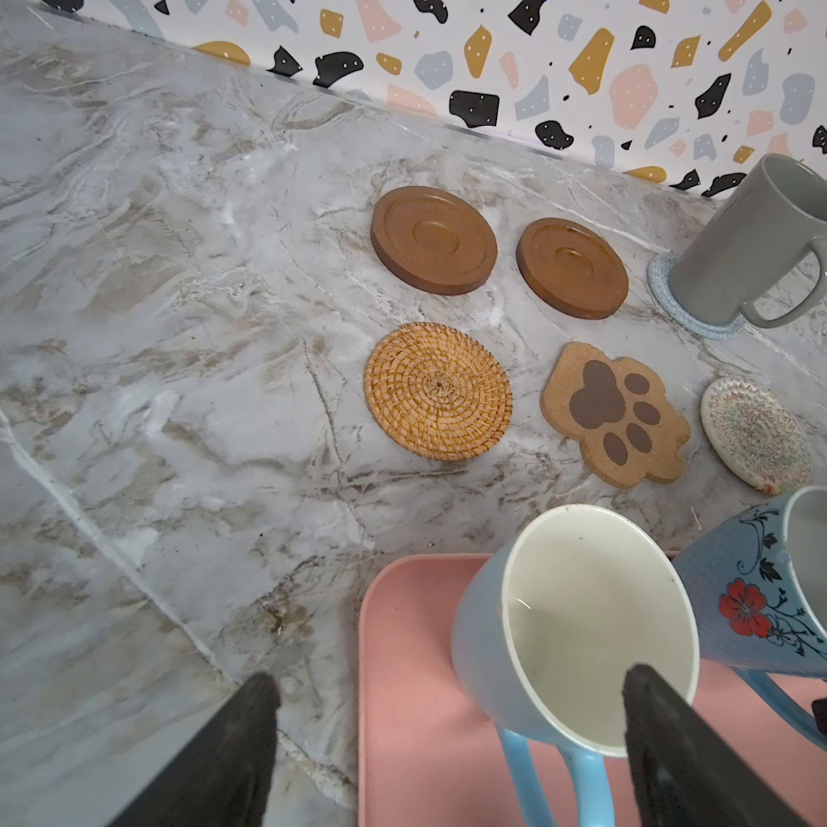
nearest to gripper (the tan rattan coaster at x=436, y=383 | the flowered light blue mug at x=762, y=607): flowered light blue mug
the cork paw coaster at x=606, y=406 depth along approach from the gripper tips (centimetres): 26.6
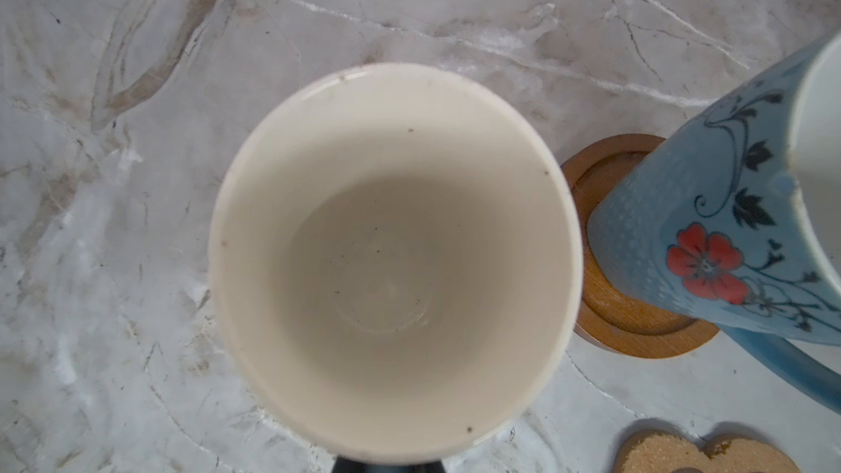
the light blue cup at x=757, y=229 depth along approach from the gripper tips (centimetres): 1.9
